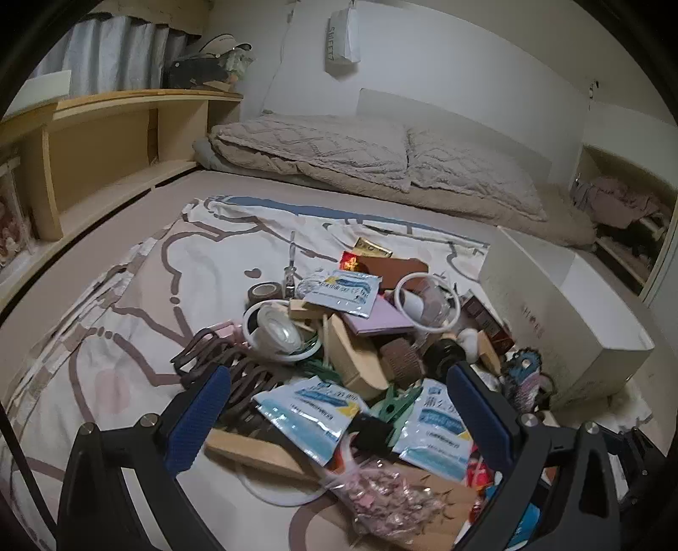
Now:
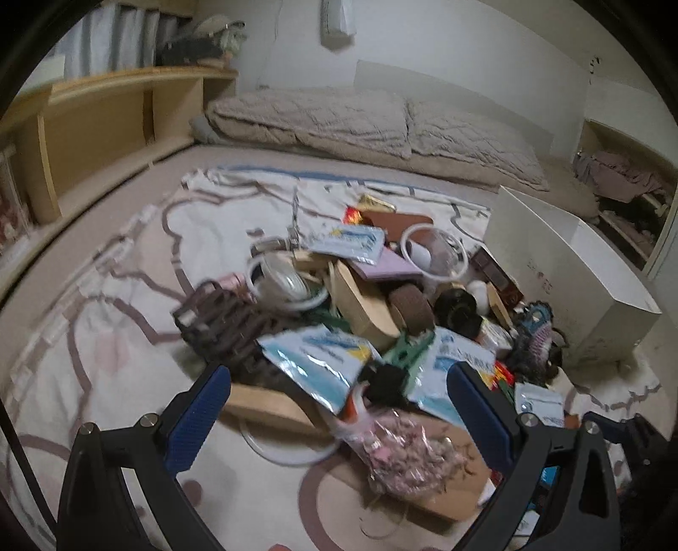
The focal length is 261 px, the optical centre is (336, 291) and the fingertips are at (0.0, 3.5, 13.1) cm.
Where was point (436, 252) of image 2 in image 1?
[429, 301]
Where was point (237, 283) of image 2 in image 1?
[234, 331]
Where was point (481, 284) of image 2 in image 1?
[472, 332]
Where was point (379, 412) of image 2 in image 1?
[365, 462]
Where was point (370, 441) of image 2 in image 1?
[355, 489]
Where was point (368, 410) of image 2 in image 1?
[355, 459]
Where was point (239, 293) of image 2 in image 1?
[235, 341]
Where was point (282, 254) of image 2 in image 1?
[278, 302]
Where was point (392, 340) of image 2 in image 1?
[380, 392]
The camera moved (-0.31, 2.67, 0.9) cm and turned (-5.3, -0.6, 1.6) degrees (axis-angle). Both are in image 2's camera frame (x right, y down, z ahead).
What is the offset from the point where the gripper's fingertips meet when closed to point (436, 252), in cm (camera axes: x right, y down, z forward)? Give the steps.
In image 1: (429, 301)
Lens distortion: too large to triangulate
Depth by eye ≈ 27.5 cm
Right of the camera ≈ 11.2 cm
Down from the camera ≈ -4.3 cm
Offset = (right, down, depth) - fingertips = (11.2, -4.3, 27.5) - (0.0, 3.5, 13.1) = (11.2, -7.8, 14.4) cm
Between the fingers? no
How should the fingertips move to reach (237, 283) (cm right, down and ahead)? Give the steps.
In image 1: (234, 331)
Lens distortion: too large to triangulate
Depth by eye ≈ 22.5 cm
Right of the camera ≈ -9.0 cm
Down from the camera ≈ -0.7 cm
Offset = (right, down, depth) - fingertips = (-9.0, -0.7, 22.5) - (0.0, 3.5, 13.1) = (-9.0, -4.2, 9.4) cm
Between the fingers? no
